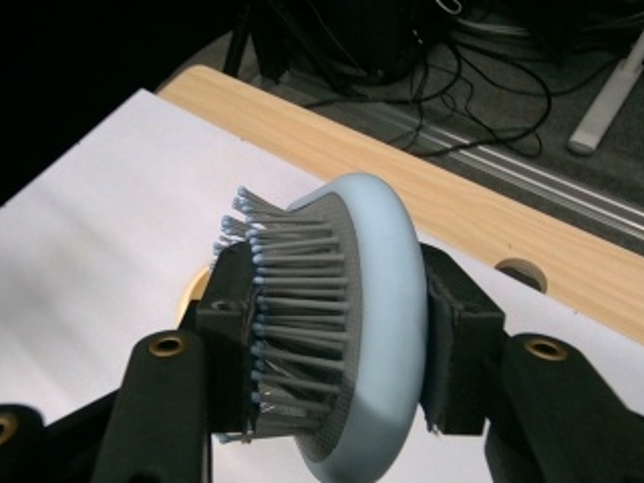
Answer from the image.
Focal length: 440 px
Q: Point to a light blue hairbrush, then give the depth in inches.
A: (353, 333), 3.4 in
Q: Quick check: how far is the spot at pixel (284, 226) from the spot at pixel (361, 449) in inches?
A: 2.1 in
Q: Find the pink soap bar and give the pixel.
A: I can't spot any pink soap bar.
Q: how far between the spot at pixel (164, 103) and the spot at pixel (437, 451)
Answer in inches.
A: 21.0 in
